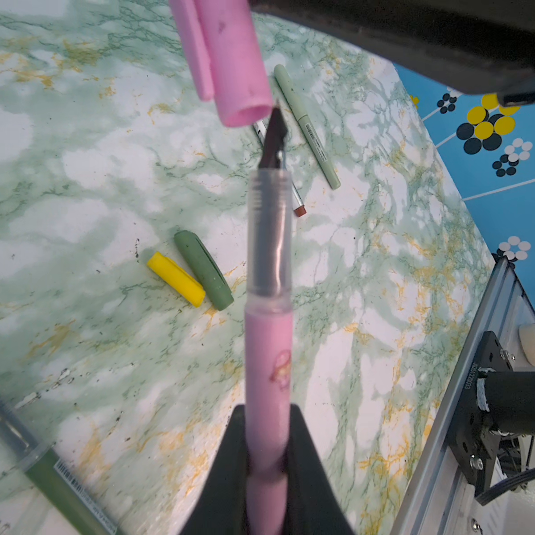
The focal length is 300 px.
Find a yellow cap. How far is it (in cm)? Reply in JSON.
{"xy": [161, 264], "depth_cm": 18.8}
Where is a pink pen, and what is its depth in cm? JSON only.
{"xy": [268, 314], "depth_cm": 6.6}
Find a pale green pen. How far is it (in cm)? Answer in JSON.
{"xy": [283, 79], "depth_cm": 31.8}
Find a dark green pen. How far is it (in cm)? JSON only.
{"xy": [45, 469], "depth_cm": 13.3}
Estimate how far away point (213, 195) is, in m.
0.236
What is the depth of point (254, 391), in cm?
7.0
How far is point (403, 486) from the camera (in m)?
0.262
